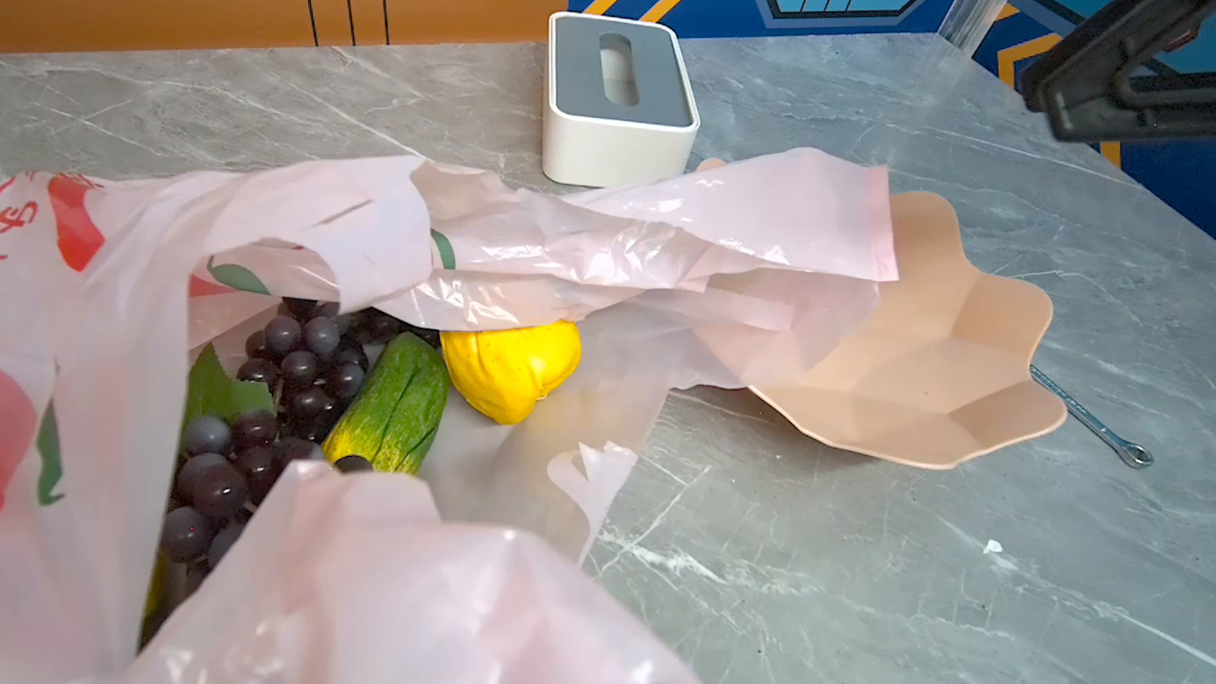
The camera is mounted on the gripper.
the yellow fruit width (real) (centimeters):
6.1
